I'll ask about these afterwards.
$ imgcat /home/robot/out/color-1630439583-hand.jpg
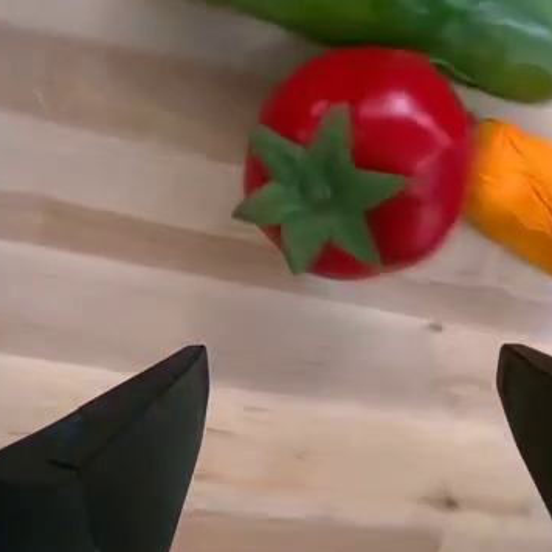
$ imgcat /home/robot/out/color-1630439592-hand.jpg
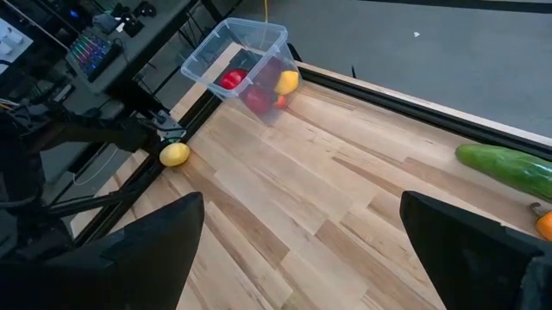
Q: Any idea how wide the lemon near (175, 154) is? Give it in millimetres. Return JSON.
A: {"value_mm": 82}
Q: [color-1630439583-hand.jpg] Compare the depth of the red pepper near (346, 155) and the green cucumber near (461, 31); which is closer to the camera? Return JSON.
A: {"value": "red pepper"}
